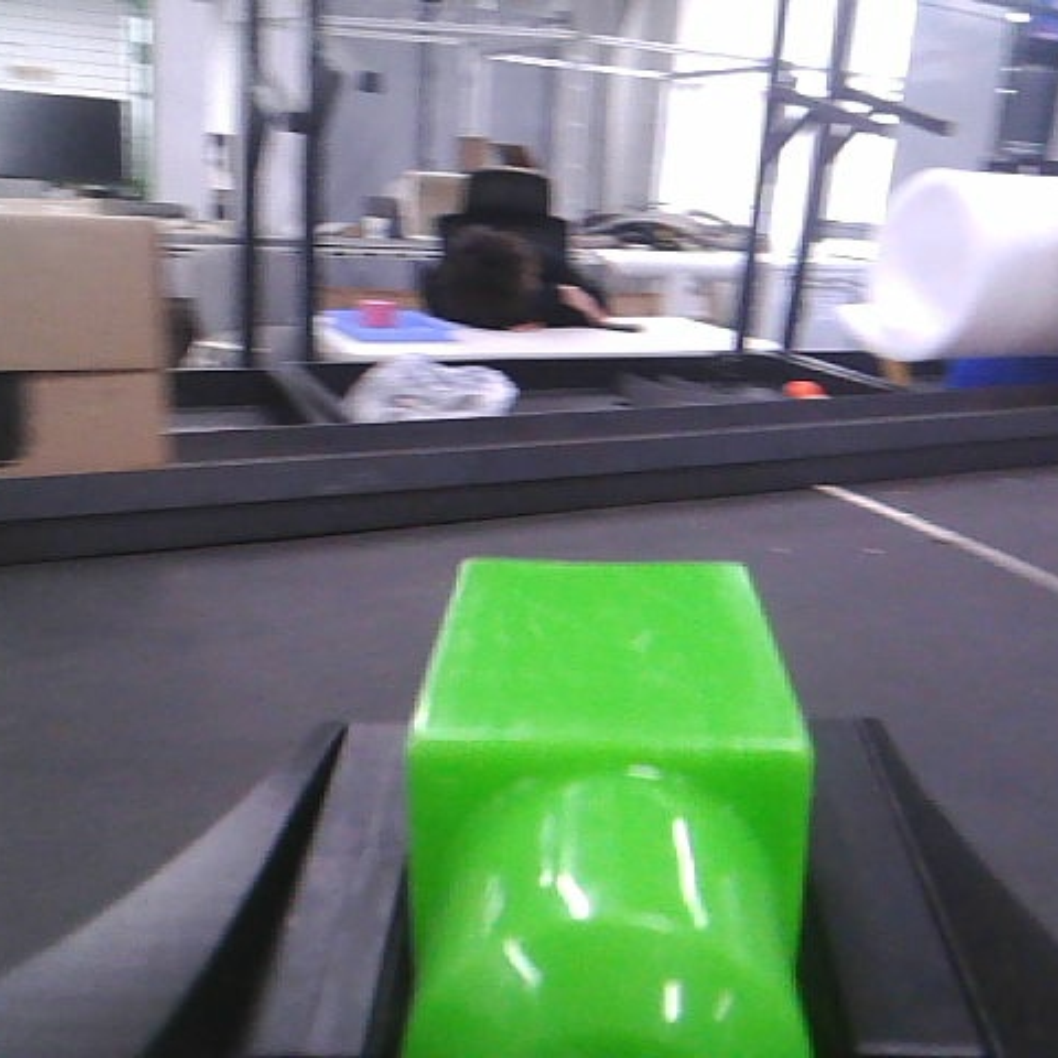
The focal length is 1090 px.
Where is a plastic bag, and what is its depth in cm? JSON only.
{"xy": [408, 386], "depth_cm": 169.8}
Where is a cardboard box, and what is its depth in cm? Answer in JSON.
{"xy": [5, 292], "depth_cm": 81.8}
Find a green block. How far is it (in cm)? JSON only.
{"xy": [613, 750], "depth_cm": 9.6}
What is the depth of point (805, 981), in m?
0.093
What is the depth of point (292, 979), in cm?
8.7
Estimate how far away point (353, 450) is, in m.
1.236
